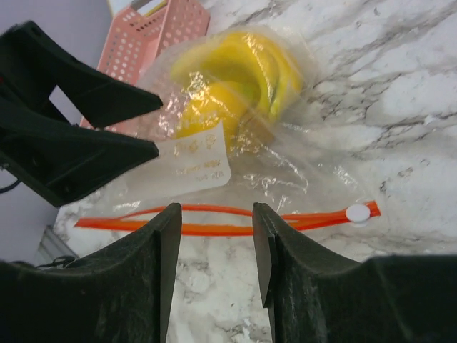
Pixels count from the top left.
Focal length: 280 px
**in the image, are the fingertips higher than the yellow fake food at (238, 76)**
no

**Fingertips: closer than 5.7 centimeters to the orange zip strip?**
no

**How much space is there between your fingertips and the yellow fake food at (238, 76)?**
19.8 centimeters

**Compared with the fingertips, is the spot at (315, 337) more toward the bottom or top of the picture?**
bottom

